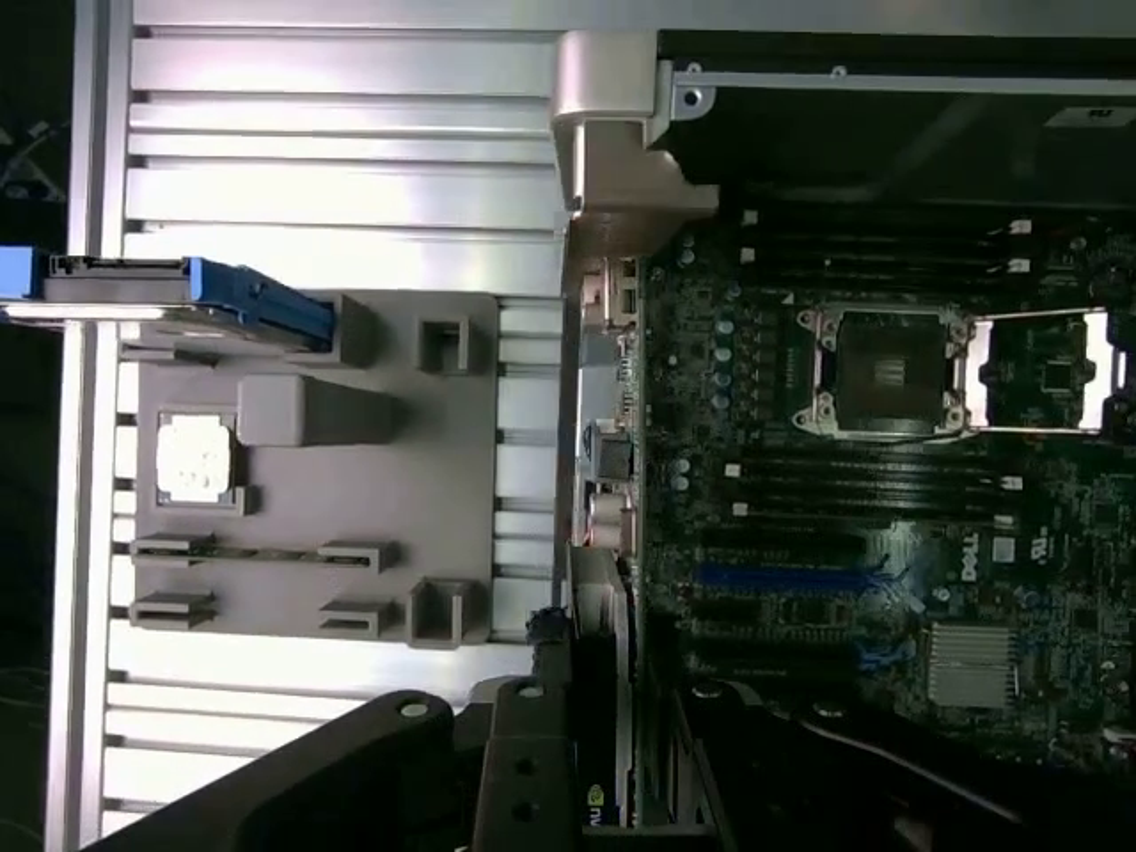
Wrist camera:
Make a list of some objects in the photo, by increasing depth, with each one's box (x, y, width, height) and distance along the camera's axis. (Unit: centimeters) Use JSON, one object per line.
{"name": "green computer motherboard", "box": [628, 204, 508, 570], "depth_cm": 38.3}
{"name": "silver CPU chip", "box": [156, 414, 77, 92], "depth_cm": 40.4}
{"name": "gray plastic tray", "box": [131, 291, 368, 357], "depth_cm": 41.5}

